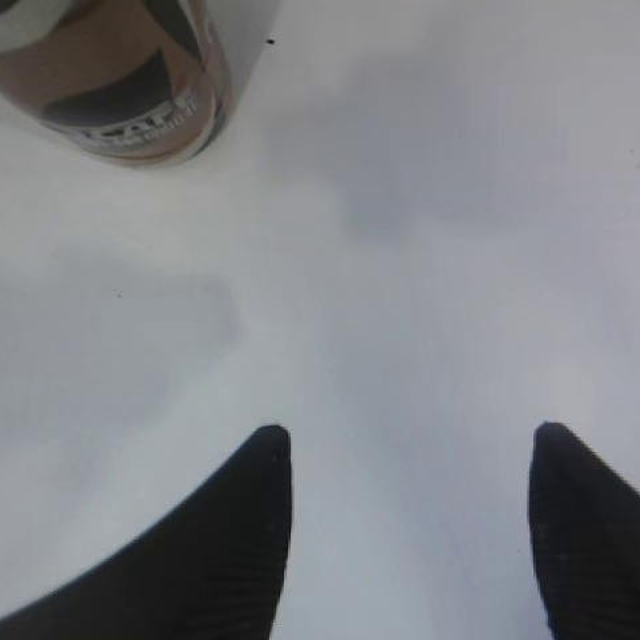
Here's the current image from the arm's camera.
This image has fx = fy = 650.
<question>sideways and vertical correction to aim the gripper at the coffee at <114, 80>? Reply in plain English.</question>
<answer>The planar move that aligns the end effector with the coffee at <114, 80> is 6.6 centimeters to the left and 6.5 centimeters up.</answer>
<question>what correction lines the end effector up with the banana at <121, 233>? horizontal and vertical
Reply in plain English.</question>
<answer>The camera can't see the banana from here.</answer>
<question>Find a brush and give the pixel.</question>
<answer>The camera can't see the brush from here.</answer>
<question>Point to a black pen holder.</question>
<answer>The camera can't see the black pen holder from here.</answer>
